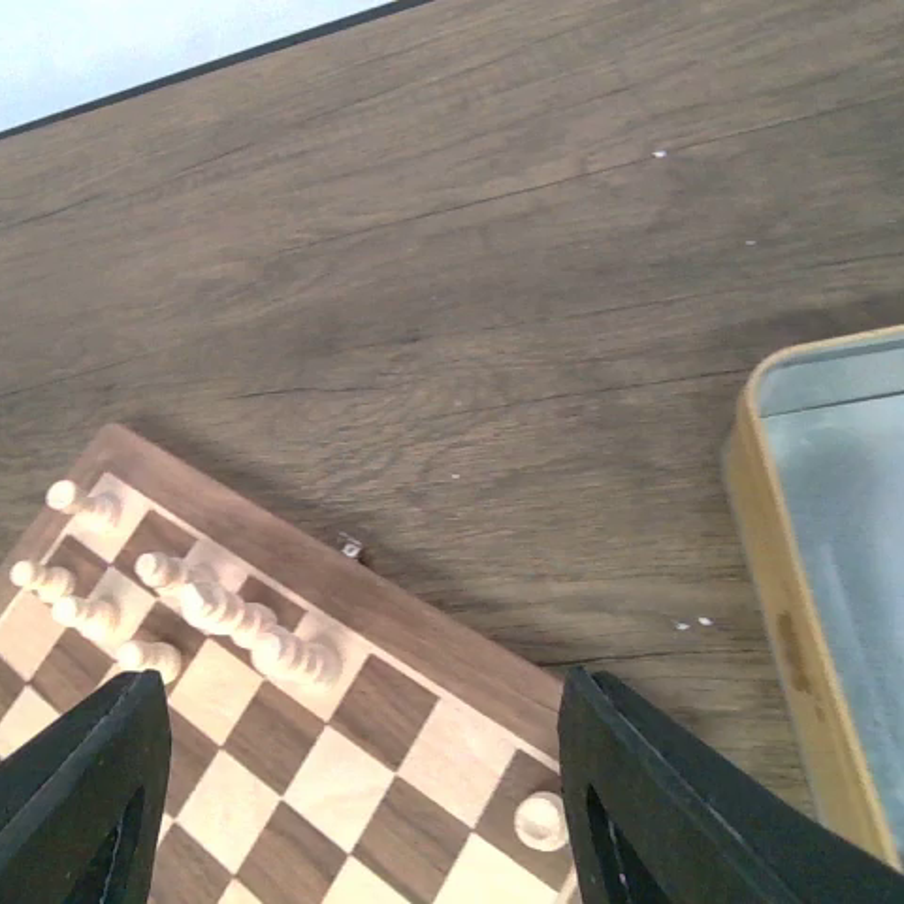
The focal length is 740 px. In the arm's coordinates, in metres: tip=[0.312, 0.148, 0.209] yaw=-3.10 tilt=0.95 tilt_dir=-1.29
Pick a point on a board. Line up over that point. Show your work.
Board: pixel (377, 786)
Going straight down, the gripper lands at: (520, 783)
Gap right in the picture ~ -0.049 m
Gap up in the picture ~ -0.001 m
Picture right, in the arm's axes = (cos(yaw), sin(yaw)) = (cos(-3.10), sin(-3.10)) = (-0.999, -0.042)
Picture up, in the arm's axes = (-sin(yaw), cos(yaw)) = (0.042, -0.999)
Move = gap right * picture right + gap up * picture up = -0.049 * (-0.999, -0.042) + (-0.001) * (0.042, -0.999) = (0.049, 0.003) m
Target = tip + move = (0.312, 0.148) + (0.049, 0.003) = (0.361, 0.151) m
Length of the move = sqrt(0.049**2 + 0.003**2) = 0.049 m
Lined up before the move (within 0.02 m)? 0.049 >= 0.02, so no
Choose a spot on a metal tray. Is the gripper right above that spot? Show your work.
Metal tray: pixel (840, 462)
Going straight down, the gripper lands at: (520, 783)
Gap right in the picture ~ 0.126 m
Gap up in the picture ~ 0.109 m
Picture right, in the arm's axes = (cos(yaw), sin(yaw)) = (cos(-3.10), sin(-3.10)) = (-0.999, -0.042)
Picture up, in the arm's axes = (-sin(yaw), cos(yaw)) = (0.042, -0.999)
Move = gap right * picture right + gap up * picture up = 0.126 * (-0.999, -0.042) + 0.109 * (0.042, -0.999) = (-0.121, -0.114) m
Target = tip + move = (0.312, 0.148) + (-0.121, -0.114) = (0.191, 0.034) m
Length of the move = sqrt((-0.121)**2 + (-0.114)**2) = 0.166 m
Lined up (within 0.02 m)? 0.166 >= 0.02, so no
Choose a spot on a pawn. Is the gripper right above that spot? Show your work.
Pawn: pixel (100, 509)
Going straight down, the gripper lands at: (520, 783)
Gap right in the picture ~ -0.171 m
Gap up in the picture ~ 0.111 m
Picture right, in the arm's axes = (cos(yaw), sin(yaw)) = (cos(-3.10), sin(-3.10)) = (-0.999, -0.042)
Picture up, in the arm's axes = (-sin(yaw), cos(yaw)) = (0.042, -0.999)
Move = gap right * picture right + gap up * picture up = -0.171 * (-0.999, -0.042) + 0.111 * (0.042, -0.999) = (0.175, -0.104) m
Target = tip + move = (0.312, 0.148) + (0.175, -0.104) = (0.487, 0.044) m
Length of the move = sqrt(0.175**2 + (-0.104)**2) = 0.204 m
Lined up (within 0.02 m)? 0.204 >= 0.02, so no
